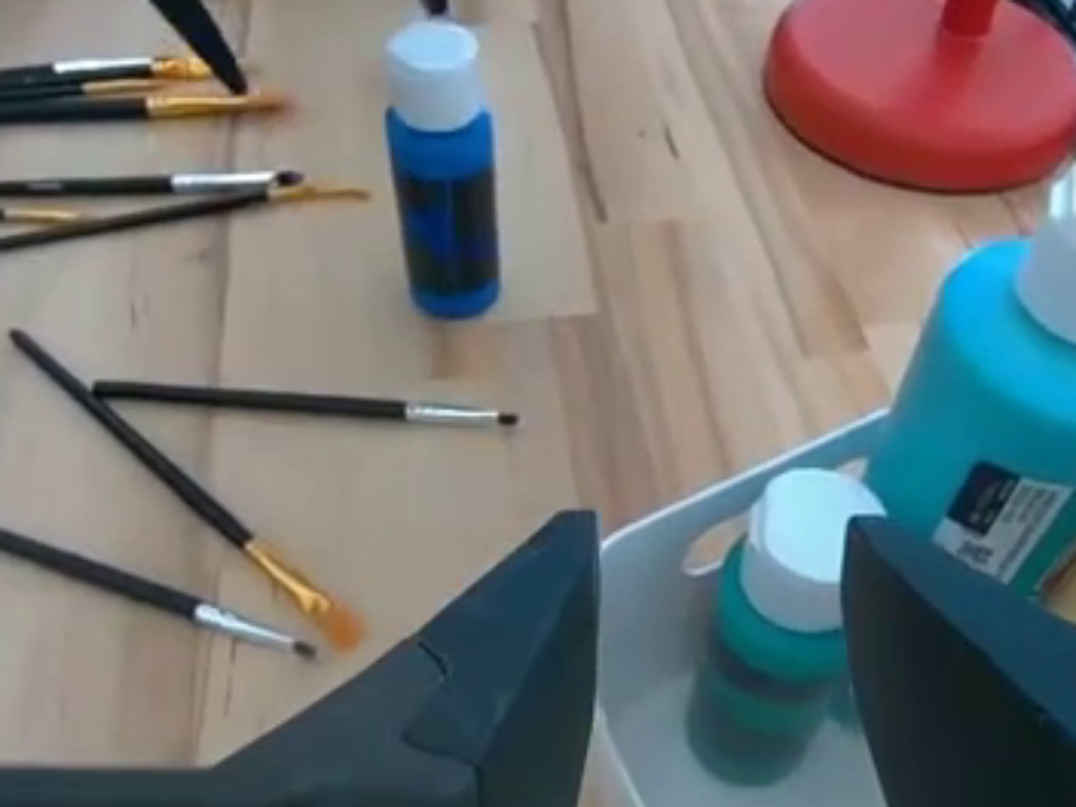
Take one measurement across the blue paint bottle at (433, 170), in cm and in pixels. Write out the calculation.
Real size ≈ 3.0 cm
Edge pixels: (396, 174), (494, 164)
Size in the image = √((494 - 396)² + (174 - 164)²) = 99 px
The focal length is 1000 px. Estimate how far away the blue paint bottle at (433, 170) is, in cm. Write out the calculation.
Distance from the camera = focal length · real size / size in the image = 1000 · 3.0 / 99 = 30.3 cm
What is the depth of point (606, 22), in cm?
49.5
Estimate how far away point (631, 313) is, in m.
0.370
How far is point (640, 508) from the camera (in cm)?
31.5
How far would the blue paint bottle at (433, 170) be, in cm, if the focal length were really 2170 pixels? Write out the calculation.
Distance from the camera = focal length · real size / size in the image = 2170 · 3.0 / 99 = 65.8 cm
